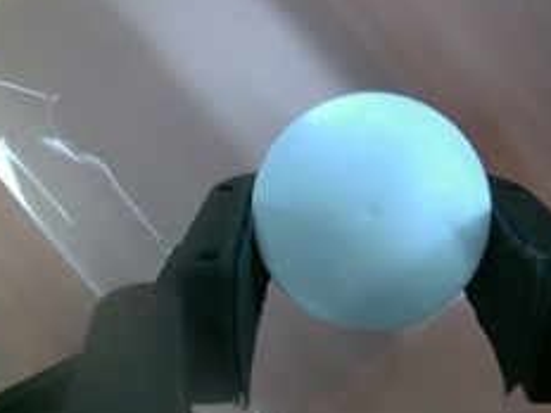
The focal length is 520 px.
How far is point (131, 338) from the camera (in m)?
0.062
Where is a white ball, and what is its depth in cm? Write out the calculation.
Pixel: (371, 202)
Opposite edges: (252, 211), (490, 211)
Apparent size = 490 - 252 = 238 px
True size ≈ 3.9 cm
Depth = focal length * true size / apparent size = 520 * 3.9 / 238 = 8.5 cm
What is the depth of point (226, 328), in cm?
7.3
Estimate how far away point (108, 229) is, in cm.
20.3
